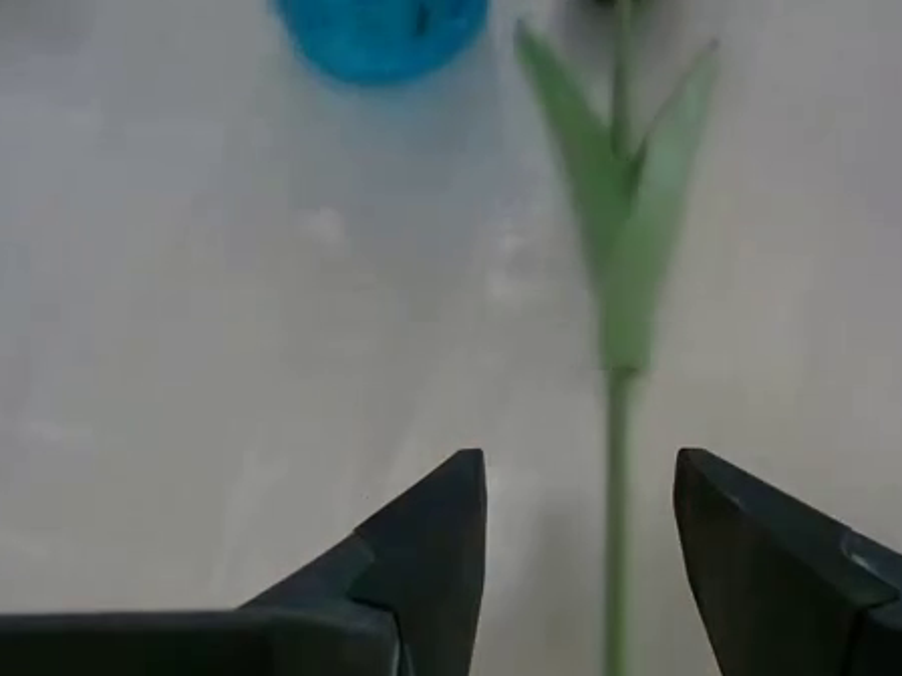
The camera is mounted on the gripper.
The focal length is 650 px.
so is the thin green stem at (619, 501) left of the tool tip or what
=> No
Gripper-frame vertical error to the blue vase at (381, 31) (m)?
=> Up: 0.082 m
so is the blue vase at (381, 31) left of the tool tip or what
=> Yes
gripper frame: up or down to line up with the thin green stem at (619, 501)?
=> Down
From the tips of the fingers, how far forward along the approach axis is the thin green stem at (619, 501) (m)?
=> ~0.041 m
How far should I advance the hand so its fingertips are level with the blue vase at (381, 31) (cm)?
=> ~10.7 cm
